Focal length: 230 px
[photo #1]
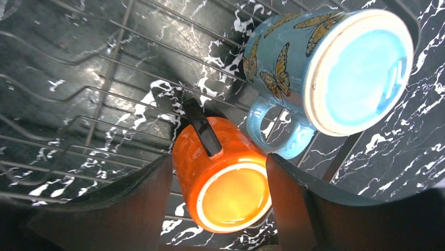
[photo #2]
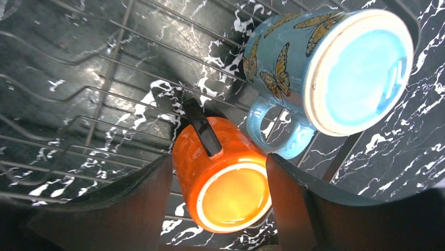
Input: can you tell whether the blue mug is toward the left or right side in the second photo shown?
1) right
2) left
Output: 1
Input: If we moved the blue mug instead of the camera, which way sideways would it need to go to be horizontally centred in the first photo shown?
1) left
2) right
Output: 1
